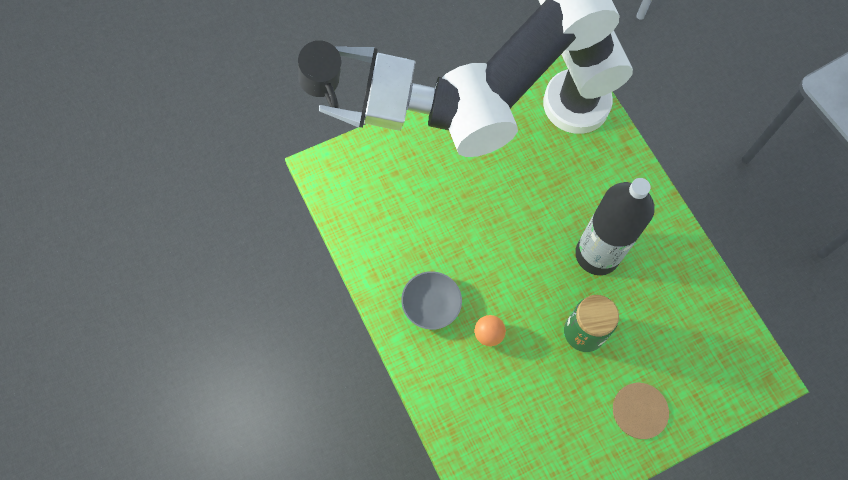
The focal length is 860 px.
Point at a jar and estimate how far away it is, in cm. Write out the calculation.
Position in the image: (591, 323)
Endpoints: (575, 308), (607, 338)
Size in the image = sqrt((607 - 575)^2 + (338 - 308)^2) = 44 px
Actual size: about 7.5 cm
Depth = focal length * actual size / size in the image = 860 * 7.5 / 44 = 146.6 cm
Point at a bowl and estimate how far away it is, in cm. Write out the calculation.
Position in the image: (431, 300)
Endpoints: (410, 279), (452, 321)
Size in the image = sqrt((452 - 410)^2 + (321 - 279)^2) = 59 px
Actual size: about 11.2 cm
Depth = focal length * actual size / size in the image = 860 * 11.2 / 59 = 163.3 cm
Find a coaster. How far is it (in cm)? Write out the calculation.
Position in the image: (640, 411)
Endpoints: (613, 411), (668, 411)
Size in the image = 668 - 613 = 55 px
Actual size: about 10.0 cm
Depth = focal length * actual size / size in the image = 860 * 10.0 / 55 = 156.4 cm
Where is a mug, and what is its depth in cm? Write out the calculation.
Position in the image: (320, 70)
Endpoints: (319, 40), (319, 96)
Size in the image = 96 - 40 = 56 px
Actual size: about 9.0 cm
Depth = focal length * actual size / size in the image = 860 * 9.0 / 56 = 138.2 cm
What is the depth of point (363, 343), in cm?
254.2
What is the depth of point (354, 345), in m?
2.539
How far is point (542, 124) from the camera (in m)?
1.759
